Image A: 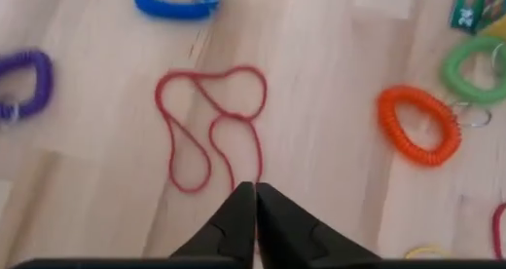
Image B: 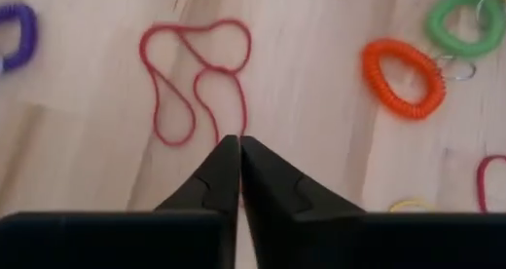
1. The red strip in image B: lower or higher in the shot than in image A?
Higher.
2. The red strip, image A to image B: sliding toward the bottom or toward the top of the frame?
Toward the top.
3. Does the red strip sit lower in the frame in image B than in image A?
No.
